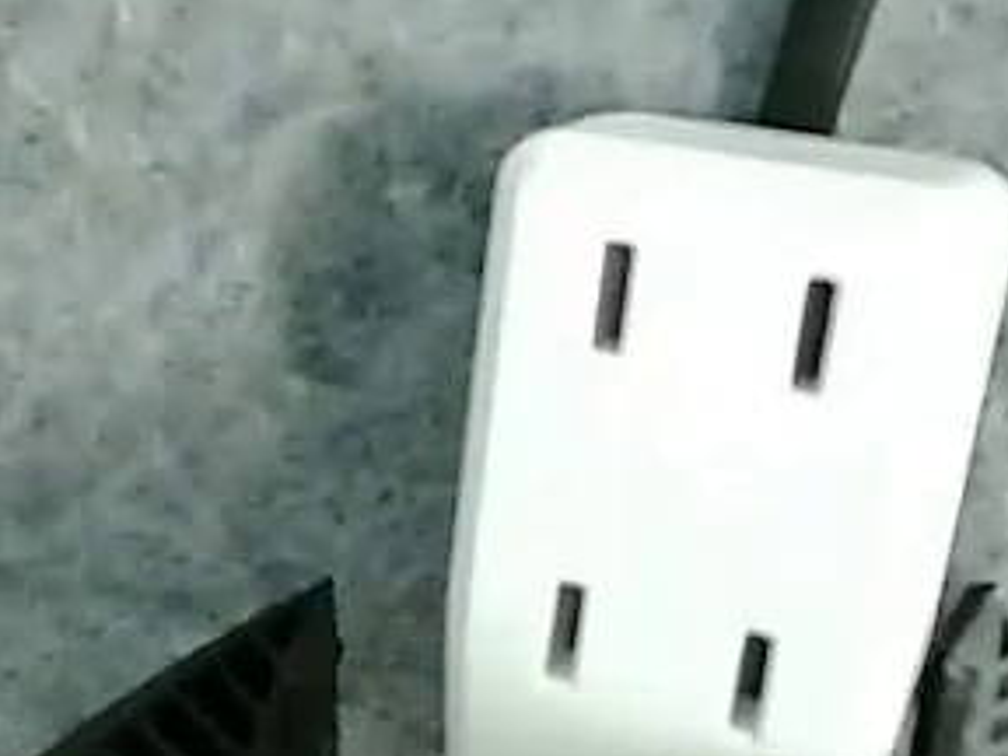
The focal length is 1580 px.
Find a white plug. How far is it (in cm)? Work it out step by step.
Pixel: (740, 323)
Opposite edges: (461, 502), (942, 577)
Size in pixels = √((942 − 461)² + (577 − 502)²) = 487 px
Actual size ≈ 2.9 cm
Depth = focal length × actual size / size in pixels = 1580 × 2.9 / 487 = 9.4 cm
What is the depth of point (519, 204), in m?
0.09
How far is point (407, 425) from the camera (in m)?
0.12
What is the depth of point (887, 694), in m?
0.10
